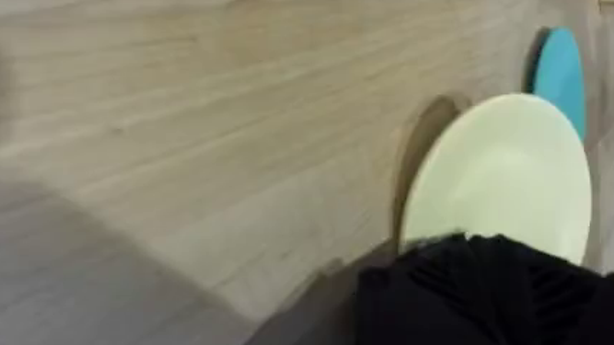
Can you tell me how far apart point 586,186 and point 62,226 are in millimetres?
209

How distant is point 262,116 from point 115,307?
0.191 ft

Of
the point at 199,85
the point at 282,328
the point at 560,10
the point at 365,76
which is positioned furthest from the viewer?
the point at 560,10

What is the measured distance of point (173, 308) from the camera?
0.116 meters

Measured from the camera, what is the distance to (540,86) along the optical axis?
296mm

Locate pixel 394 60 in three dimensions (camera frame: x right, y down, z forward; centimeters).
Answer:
(3.1, -3.9, 18.5)

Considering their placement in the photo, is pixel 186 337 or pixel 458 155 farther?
pixel 458 155

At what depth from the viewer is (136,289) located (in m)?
0.110

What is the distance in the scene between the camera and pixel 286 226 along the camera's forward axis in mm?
144

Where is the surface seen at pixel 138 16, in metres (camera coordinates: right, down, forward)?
(-0.034, -0.031, 0.110)

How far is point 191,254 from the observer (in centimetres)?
12.0

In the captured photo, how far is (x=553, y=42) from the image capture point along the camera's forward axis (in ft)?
1.010

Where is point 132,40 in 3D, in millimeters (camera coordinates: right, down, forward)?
(-35, -26, 110)

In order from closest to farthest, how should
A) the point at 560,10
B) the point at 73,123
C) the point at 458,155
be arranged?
the point at 73,123 < the point at 458,155 < the point at 560,10

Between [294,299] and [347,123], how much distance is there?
5.7 cm

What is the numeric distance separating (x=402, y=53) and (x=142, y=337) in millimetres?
131

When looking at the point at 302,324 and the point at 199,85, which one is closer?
the point at 199,85

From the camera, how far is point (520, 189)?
0.209 metres

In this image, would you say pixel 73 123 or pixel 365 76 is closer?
pixel 73 123

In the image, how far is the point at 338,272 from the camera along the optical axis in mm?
162

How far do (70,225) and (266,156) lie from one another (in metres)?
0.053

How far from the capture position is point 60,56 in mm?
99
